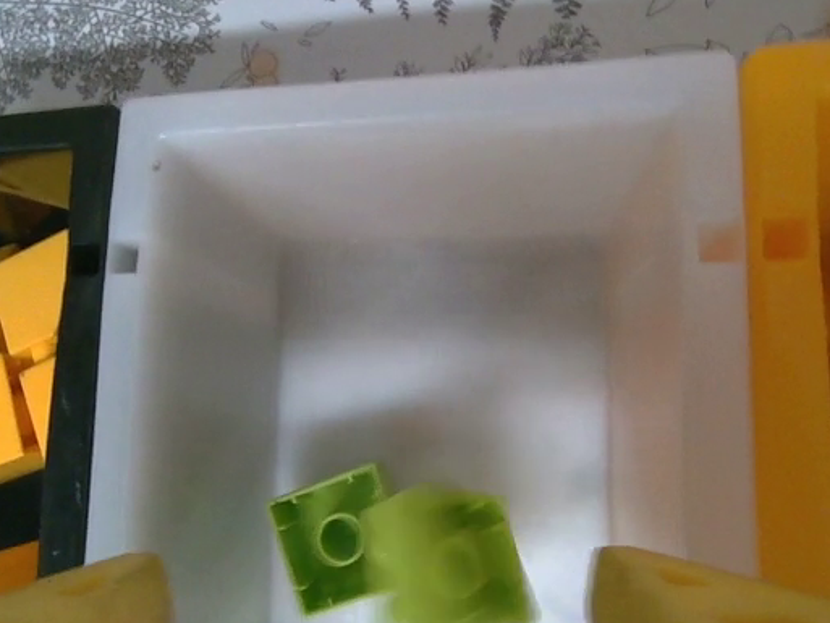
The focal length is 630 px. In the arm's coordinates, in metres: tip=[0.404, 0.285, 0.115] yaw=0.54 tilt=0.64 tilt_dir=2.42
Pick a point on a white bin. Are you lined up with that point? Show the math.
White bin: pixel (691, 275)
Spot straight below the gripper: (432, 530)
Offset right in the picture ≈ 0.051 m
Offset up in the picture ≈ 0.048 m
Picture right, in the arm's axes = (cos(yaw), sin(yaw)) = (cos(0.54), sin(0.54)) = (0.858, 0.514)
Picture up, in the arm's axes = (-sin(yaw), cos(yaw)) = (-0.514, 0.858)
Move = offset right × picture right + offset up × picture up = 0.051 × (0.858, 0.514) + 0.048 × (-0.514, 0.858) = (0.019, 0.067) m
Goal = tip + move = (0.404, 0.285) + (0.019, 0.067) = (0.423, 0.352) m
Length of the move = √(0.019² + 0.067²) = 0.070 m
Lined up (within 0.02 m)? 0.070 ≥ 0.02, so no
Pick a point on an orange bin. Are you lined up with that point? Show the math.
Orange bin: pixel (780, 356)
Spot straight below the gripper: (432, 530)
Offset right in the picture ≈ 0.063 m
Offset up in the picture ≈ 0.032 m
Picture right, in the arm's axes = (cos(yaw), sin(yaw)) = (cos(0.54), sin(0.54)) = (0.858, 0.514)
Picture up, in the arm's axes = (-sin(yaw), cos(yaw)) = (-0.514, 0.858)
Move = offset right × picture right + offset up × picture up = 0.063 × (0.858, 0.514) + 0.032 × (-0.514, 0.858) = (0.038, 0.060) m
Goal = tip + move = (0.404, 0.285) + (0.038, 0.060) = (0.442, 0.345) m
Length of the move = √(0.038² + 0.060²) = 0.071 m
Lined up (within 0.02 m)? 0.071 ≥ 0.02, so no
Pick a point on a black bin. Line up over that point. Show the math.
Black bin: pixel (93, 356)
Spot straight below the gripper: (432, 530)
Offset right in the picture ≈ -0.063 m
Offset up in the picture ≈ 0.038 m
Picture right, in the arm's axes = (cos(yaw), sin(yaw)) = (cos(0.54), sin(0.54)) = (0.858, 0.514)
Picture up, in the arm's axes = (-sin(yaw), cos(yaw)) = (-0.514, 0.858)
Move = offset right × picture right + offset up × picture up = -0.063 × (0.858, 0.514) + 0.038 × (-0.514, 0.858) = (-0.074, 0.000) m
Goal = tip + move = (0.404, 0.285) + (-0.074, 0.000) = (0.330, 0.285) m
Length of the move = √((-0.074)² + 0.000²) = 0.074 m
Lined up already (within 0.02 m)? 0.074 ≥ 0.02, so no
